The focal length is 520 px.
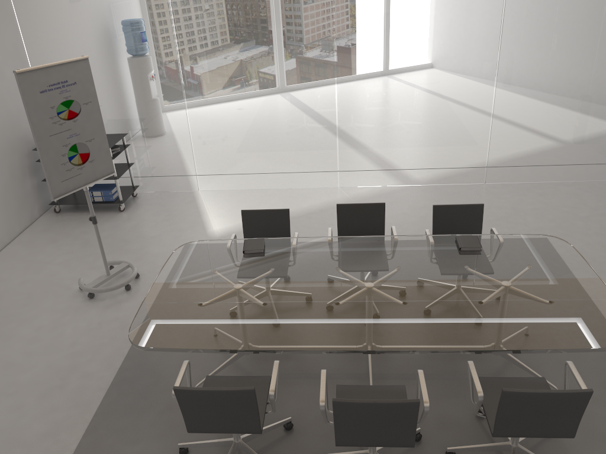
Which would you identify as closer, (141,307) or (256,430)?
(256,430)

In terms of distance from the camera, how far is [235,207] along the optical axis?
6.55 meters

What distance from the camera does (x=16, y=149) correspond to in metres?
6.18

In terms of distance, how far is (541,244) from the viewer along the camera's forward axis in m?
3.90

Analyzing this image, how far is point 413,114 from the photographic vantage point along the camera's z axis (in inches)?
253

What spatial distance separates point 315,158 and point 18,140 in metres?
3.57

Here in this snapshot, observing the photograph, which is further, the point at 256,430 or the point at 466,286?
the point at 466,286

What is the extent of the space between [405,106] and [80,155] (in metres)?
3.76

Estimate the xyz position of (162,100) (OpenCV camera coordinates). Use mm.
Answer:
(-1752, -1575, 6542)

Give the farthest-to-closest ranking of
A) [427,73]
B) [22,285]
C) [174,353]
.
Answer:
[427,73]
[22,285]
[174,353]

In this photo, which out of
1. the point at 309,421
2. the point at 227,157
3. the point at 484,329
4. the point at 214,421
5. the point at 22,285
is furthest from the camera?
the point at 227,157

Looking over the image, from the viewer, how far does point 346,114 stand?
6.47m

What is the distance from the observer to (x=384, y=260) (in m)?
3.82

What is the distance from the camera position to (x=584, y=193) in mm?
6349

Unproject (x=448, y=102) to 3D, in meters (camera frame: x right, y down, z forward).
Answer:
(1.76, -1.50, 6.32)

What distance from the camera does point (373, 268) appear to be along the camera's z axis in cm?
373

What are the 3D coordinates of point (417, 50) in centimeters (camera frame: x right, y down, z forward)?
(133, -204, 607)

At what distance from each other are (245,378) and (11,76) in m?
4.97

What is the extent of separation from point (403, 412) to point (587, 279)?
174 centimetres

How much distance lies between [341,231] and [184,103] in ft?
10.1

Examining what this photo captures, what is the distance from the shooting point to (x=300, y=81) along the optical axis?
20.7 feet

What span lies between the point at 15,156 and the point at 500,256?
5445 millimetres

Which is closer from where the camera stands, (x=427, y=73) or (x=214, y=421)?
(x=214, y=421)
